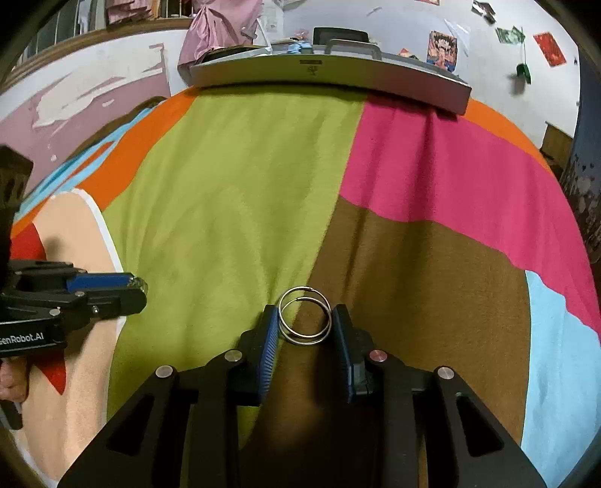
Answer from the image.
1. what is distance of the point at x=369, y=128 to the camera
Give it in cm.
About 17.2 cm from the camera.
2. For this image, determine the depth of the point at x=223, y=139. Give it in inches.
The camera is 7.9 in from the point at x=223, y=139.
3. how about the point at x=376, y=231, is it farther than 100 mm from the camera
yes
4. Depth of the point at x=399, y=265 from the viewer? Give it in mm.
About 119 mm from the camera.
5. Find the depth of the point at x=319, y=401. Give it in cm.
Close to 9.0 cm.
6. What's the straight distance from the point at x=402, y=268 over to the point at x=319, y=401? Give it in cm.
It's about 8.1 cm.
